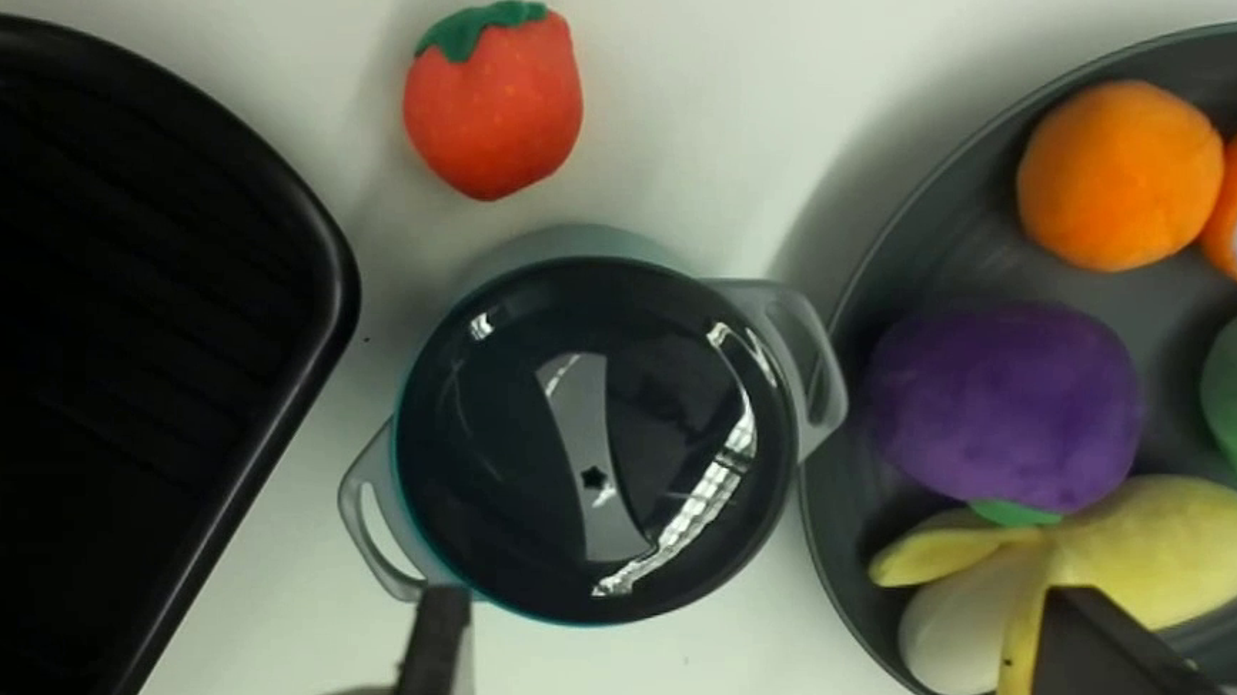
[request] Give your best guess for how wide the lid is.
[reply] Approx. 4 inches.
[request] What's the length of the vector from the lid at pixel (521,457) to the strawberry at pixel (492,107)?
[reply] Approx. 4 inches.
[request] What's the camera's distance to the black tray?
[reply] Approx. 14 inches.
